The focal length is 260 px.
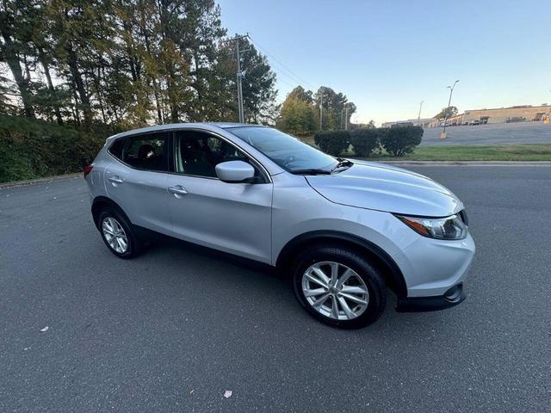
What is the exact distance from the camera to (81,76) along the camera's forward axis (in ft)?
49.5

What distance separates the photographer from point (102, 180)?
3.33 m

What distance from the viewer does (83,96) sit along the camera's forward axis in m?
15.3

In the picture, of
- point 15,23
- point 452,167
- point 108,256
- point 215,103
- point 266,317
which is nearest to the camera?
point 266,317

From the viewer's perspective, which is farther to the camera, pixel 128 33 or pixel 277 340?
pixel 128 33

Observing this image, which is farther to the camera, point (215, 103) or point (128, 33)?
point (215, 103)

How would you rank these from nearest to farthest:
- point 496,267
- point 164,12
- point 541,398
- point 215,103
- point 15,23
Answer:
point 541,398 → point 496,267 → point 15,23 → point 164,12 → point 215,103

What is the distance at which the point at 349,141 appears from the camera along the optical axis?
42.9ft

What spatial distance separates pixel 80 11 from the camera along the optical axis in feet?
43.8

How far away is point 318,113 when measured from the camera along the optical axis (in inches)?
2212

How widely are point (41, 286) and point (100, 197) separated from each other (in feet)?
3.89

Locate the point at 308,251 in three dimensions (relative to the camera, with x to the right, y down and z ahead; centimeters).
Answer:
(27, 36, 209)

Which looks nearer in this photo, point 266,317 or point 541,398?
point 541,398

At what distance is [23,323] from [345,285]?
2873mm

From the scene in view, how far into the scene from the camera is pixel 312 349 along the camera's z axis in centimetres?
199

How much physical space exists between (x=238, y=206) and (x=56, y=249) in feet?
11.0

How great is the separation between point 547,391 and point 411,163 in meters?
10.3

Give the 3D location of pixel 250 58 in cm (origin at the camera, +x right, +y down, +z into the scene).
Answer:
(-310, -1865, 3284)

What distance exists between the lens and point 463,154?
41.3 feet

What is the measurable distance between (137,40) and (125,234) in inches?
664

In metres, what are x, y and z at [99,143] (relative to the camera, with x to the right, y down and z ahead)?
(-9.20, -3.31, 13.59)

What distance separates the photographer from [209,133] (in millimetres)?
2588

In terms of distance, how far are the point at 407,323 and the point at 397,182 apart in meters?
1.21
